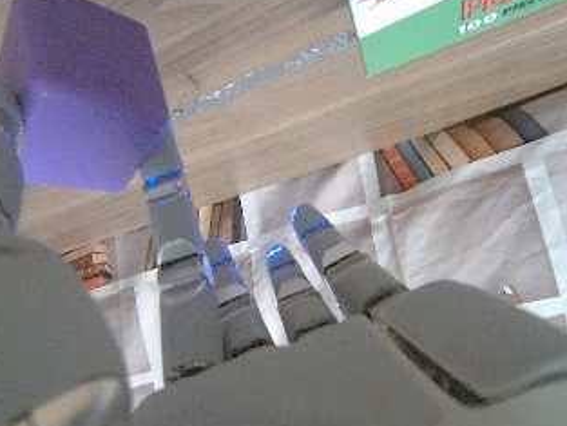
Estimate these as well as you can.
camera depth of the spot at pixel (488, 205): 48cm.
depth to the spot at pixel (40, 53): 11cm.
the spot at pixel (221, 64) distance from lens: 28cm.
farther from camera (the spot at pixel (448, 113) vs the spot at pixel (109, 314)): The spot at pixel (109, 314).
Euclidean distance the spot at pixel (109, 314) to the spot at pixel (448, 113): 56cm.
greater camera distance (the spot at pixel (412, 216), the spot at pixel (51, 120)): The spot at pixel (412, 216).
